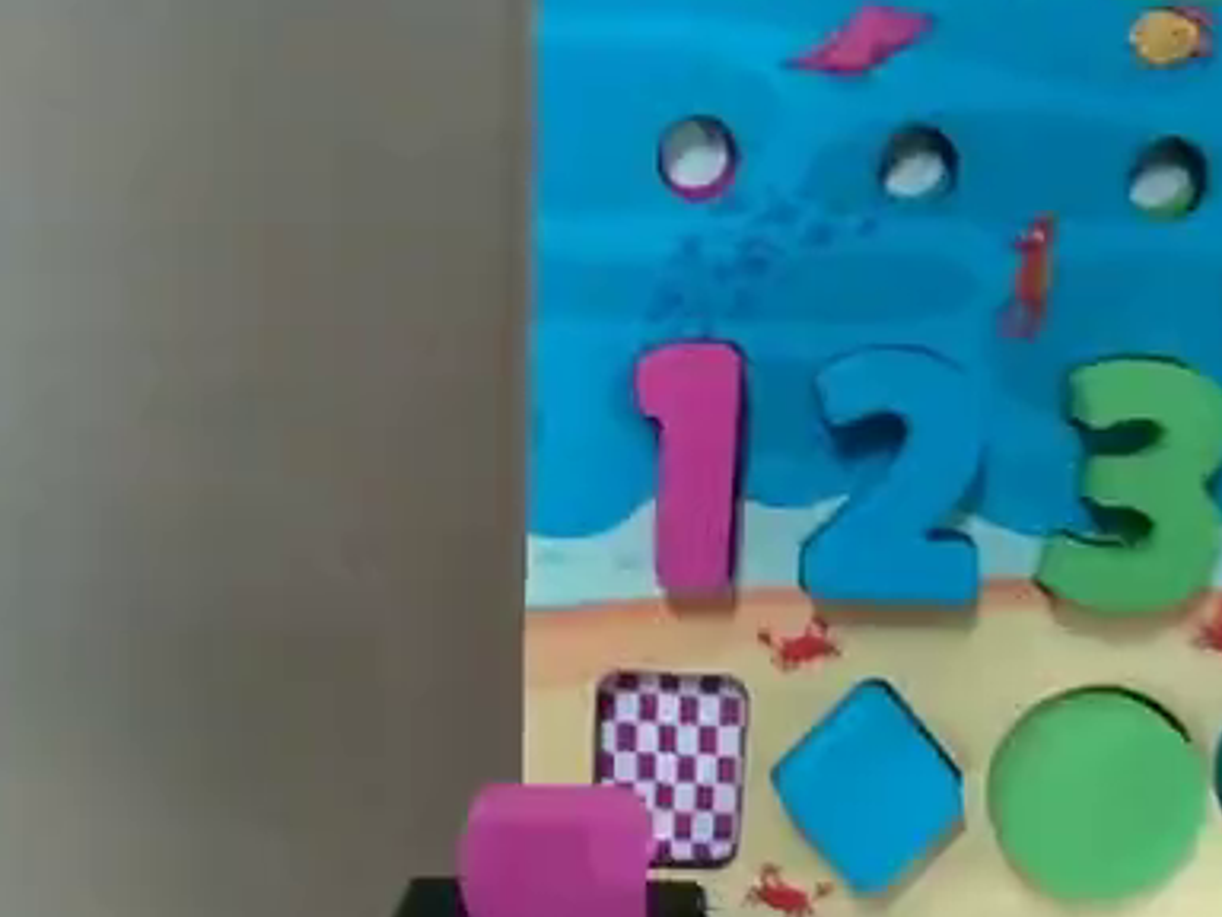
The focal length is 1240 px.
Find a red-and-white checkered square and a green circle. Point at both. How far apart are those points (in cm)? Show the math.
Red-and-white checkered square: pixel (673, 727), depth: about 18.7 cm
Green circle: pixel (1099, 784), depth: about 18.7 cm
Offset in the image plane: about 6.5 cm
Depth offset = 18.7 - 18.7 = 0.0 cm
Distance = sqrt(offset in the image plane^2 + depth offset^2) = sqrt(6.5^2 + 0.0^2) = 6.5 cm
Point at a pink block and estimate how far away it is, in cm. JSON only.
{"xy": [552, 861], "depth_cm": 14.1}
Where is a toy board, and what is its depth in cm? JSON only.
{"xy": [1083, 208], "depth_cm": 17.0}
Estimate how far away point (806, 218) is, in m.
0.171
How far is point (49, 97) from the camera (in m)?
0.187
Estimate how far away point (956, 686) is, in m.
0.185
